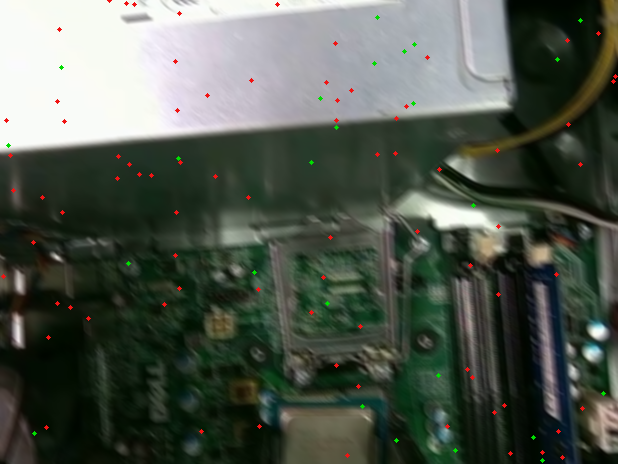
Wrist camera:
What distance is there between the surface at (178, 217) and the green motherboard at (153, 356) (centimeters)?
7.7 cm
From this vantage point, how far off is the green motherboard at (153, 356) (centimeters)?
21.5 cm
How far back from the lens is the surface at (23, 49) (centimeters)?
8.0 cm
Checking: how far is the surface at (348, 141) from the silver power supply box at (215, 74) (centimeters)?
2.7 cm
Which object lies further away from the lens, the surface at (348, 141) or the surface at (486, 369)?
the surface at (486, 369)
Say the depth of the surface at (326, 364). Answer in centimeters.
21.1 cm
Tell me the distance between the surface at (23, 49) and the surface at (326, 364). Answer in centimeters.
16.8 cm
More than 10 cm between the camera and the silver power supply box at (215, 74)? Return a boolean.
false
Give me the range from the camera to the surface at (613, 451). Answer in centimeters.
19.4 cm
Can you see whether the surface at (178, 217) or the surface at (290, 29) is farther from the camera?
the surface at (178, 217)
